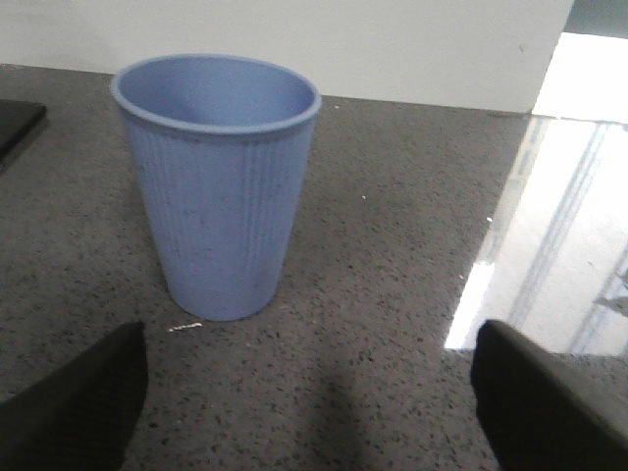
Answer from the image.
shift to point the jaws at the light blue cup @ (x=228, y=113) ... left 4 centimeters, up 4 centimeters
approach-axis distance from the jaw tips to the light blue cup @ (x=228, y=113) ... 14 centimeters
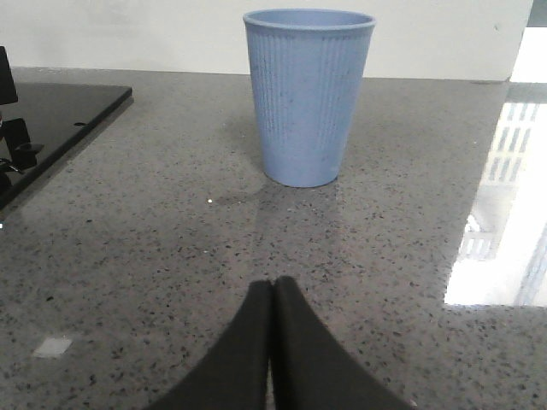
shift to point the jaws at the light blue cup @ (x=306, y=51) ... right 2 centimeters, up 6 centimeters
approach-axis distance from the jaw tips to the light blue cup @ (x=306, y=51) ... 14 centimeters
